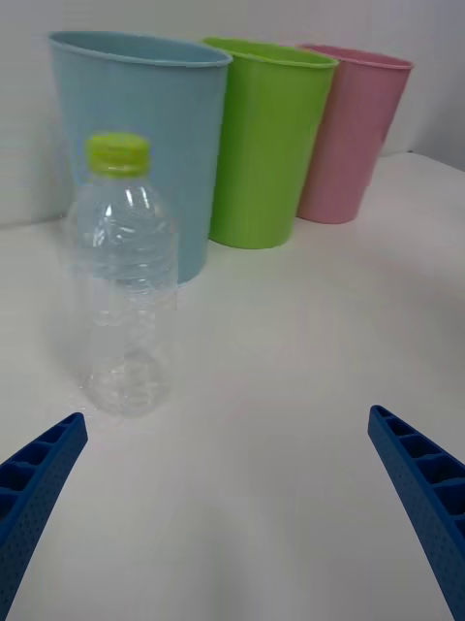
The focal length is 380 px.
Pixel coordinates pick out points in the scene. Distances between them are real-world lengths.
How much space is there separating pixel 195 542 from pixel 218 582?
25mm

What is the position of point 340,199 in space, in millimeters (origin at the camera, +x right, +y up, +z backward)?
(168, 173, -582)

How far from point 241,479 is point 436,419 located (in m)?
0.183

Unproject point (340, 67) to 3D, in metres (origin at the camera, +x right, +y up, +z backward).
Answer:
(0.136, 0.304, -0.468)

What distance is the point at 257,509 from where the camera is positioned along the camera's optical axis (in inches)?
10.01

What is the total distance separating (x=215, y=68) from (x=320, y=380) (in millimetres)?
284

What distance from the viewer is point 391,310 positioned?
446 mm

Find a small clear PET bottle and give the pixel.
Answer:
[123, 301]

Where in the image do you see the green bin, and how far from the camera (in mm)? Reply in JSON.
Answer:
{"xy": [260, 141], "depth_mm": 424}

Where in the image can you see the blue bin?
[147,134]

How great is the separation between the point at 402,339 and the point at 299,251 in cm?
19.1

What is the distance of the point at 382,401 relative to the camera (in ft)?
1.110

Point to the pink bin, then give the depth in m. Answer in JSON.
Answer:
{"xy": [351, 130], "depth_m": 0.512}

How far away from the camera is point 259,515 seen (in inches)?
9.91

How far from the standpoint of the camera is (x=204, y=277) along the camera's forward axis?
457mm

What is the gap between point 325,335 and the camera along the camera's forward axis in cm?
39.8

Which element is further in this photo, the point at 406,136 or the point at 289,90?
the point at 406,136

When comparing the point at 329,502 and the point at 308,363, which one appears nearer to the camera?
the point at 329,502

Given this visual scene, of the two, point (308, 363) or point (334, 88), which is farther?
point (334, 88)

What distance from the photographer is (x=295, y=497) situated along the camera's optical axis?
0.264m

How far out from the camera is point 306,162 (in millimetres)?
477
